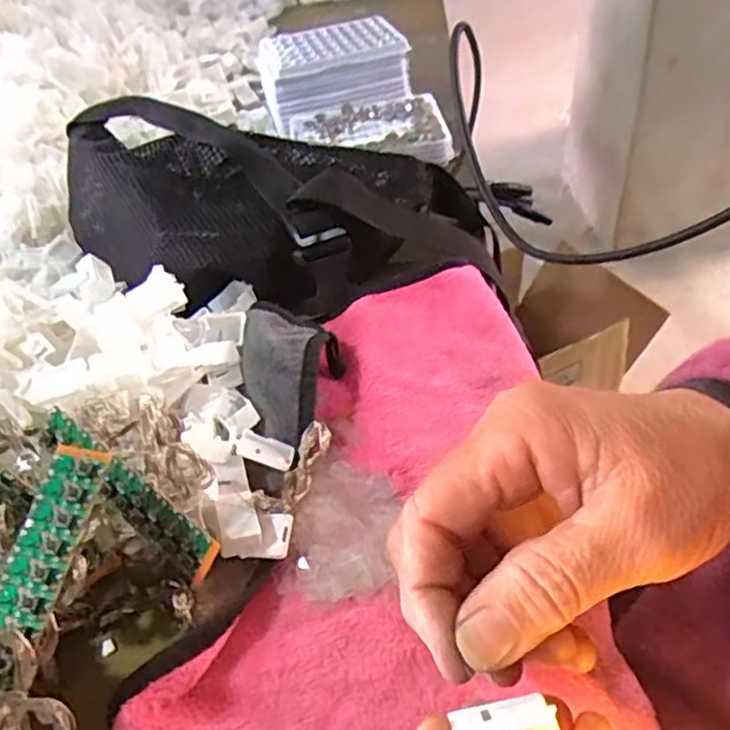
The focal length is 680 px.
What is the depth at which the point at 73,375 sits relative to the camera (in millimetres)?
343

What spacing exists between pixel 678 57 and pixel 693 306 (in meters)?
0.542

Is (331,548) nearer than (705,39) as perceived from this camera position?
Yes

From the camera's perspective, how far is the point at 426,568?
199 millimetres

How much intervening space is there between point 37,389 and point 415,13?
0.922m

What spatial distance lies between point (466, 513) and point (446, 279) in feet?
0.790

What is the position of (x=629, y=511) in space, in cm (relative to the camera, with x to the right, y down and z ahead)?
(7.4, 4.1, 19.0)

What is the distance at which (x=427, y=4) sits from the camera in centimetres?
105.2

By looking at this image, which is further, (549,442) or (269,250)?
(269,250)

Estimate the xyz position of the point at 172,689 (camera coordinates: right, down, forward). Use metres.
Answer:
(-0.072, 0.122, 0.253)

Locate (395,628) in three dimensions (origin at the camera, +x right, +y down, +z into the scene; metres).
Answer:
(0.012, 0.107, 0.273)

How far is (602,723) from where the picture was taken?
0.602 feet

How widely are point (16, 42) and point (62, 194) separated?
0.220 m

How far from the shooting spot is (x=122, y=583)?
0.307 m

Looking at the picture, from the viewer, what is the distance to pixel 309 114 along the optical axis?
2.061 feet

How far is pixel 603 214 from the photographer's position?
165.9 cm

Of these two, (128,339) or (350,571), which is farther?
(128,339)

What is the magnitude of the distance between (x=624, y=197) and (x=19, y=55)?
1313 millimetres

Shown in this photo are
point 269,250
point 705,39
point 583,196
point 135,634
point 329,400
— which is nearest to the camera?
point 135,634

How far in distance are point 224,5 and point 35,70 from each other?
0.466m

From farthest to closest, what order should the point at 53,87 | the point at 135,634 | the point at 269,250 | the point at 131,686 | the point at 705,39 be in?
the point at 705,39 > the point at 53,87 > the point at 269,250 > the point at 135,634 > the point at 131,686

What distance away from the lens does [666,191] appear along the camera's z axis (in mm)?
1560

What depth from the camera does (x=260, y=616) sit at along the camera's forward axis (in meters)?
0.287
